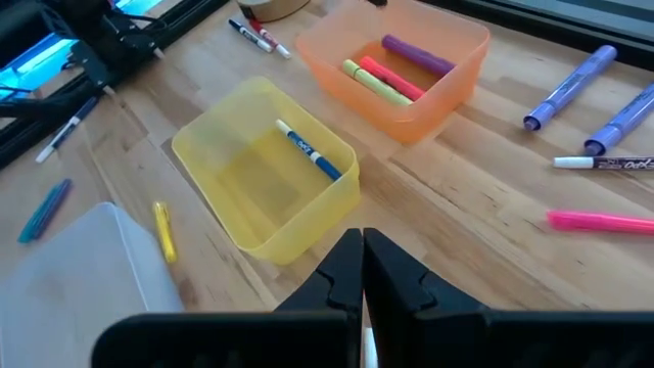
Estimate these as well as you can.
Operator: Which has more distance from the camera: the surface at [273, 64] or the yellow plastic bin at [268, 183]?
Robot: The surface at [273, 64].
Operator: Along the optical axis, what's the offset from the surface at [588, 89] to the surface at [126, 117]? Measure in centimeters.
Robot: Roughly 19.7 cm.
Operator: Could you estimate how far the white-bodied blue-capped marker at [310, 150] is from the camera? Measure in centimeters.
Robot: Roughly 36.9 cm.
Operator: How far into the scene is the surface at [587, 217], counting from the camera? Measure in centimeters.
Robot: Roughly 26.3 cm.
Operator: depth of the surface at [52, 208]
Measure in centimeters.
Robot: Roughly 44.9 cm.
